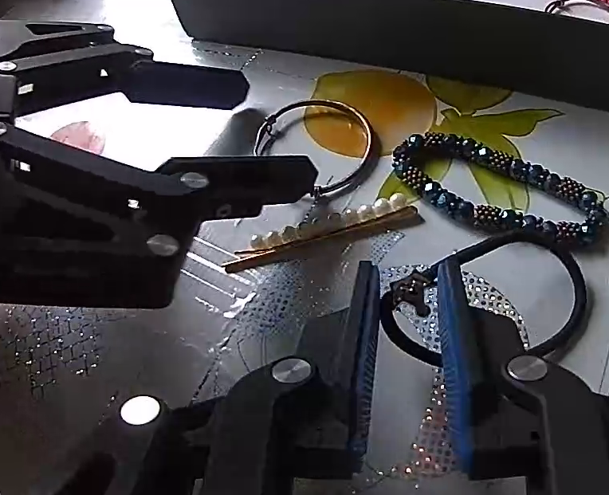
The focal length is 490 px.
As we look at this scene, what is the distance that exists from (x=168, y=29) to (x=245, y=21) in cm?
7.9

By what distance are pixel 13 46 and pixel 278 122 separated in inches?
4.59

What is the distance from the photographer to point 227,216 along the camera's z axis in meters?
0.15

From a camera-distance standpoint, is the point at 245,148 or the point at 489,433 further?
the point at 245,148

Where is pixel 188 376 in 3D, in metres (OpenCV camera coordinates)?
(-0.038, 0.042, 0.152)

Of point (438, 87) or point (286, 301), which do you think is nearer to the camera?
point (286, 301)

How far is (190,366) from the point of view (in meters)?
0.15

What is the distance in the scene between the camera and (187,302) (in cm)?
16.7

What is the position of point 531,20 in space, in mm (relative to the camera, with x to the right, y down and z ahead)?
(81, -81, 150)

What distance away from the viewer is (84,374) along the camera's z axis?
0.16 m

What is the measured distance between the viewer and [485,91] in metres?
0.19

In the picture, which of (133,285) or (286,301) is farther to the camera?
(286,301)

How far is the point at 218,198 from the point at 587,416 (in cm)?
11.0

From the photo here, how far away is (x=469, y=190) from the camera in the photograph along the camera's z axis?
16.4 centimetres

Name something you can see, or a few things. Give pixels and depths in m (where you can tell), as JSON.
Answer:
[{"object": "blue beaded bracelet", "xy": [500, 188]}, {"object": "pearl hair pin", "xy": [329, 228], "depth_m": 0.166}, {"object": "black elastic hair tie", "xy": [555, 272]}]

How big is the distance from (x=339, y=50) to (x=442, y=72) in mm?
50

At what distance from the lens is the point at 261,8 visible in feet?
0.70

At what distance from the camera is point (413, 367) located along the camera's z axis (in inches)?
5.40
